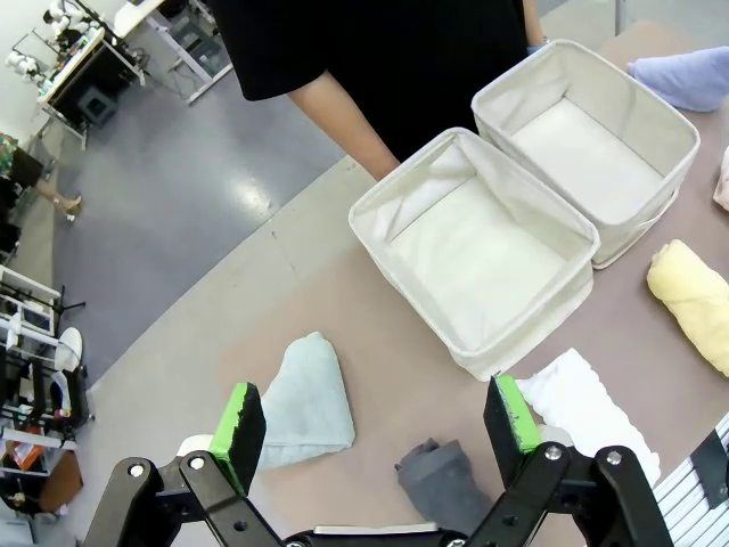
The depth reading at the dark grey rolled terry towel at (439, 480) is 45.2 centimetres.
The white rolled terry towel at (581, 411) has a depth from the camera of 40.8 centimetres.
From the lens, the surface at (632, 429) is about 38.6 centimetres away.
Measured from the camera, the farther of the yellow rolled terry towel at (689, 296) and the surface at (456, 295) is the surface at (456, 295).
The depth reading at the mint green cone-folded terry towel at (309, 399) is 53.5 centimetres.
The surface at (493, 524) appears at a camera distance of 7.2 centimetres.
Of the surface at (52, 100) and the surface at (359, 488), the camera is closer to the surface at (359, 488).
